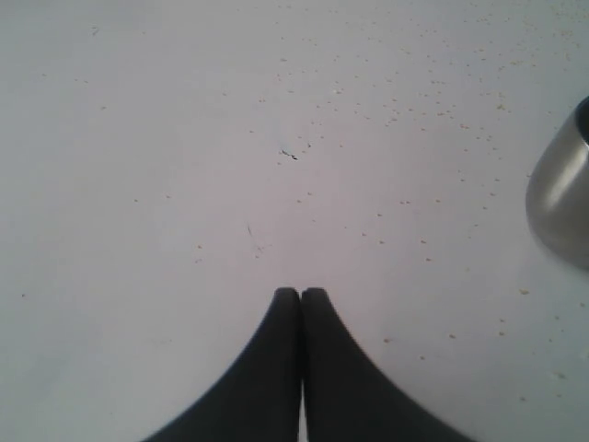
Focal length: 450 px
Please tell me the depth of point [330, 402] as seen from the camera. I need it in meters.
The estimated depth of point [330, 402] from the camera is 0.068 meters.
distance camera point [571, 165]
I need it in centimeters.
Point [571, 165] appears at a camera distance of 21.8 centimeters.
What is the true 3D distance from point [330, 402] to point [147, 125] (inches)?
A string stretched from point [330, 402] to point [147, 125] would measure 12.3 inches.
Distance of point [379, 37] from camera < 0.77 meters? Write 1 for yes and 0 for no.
1
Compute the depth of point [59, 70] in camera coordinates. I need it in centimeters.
Point [59, 70] is at a depth of 39.6 centimeters.
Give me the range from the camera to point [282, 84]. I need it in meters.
The distance from the camera to point [282, 84] is 0.375 meters.
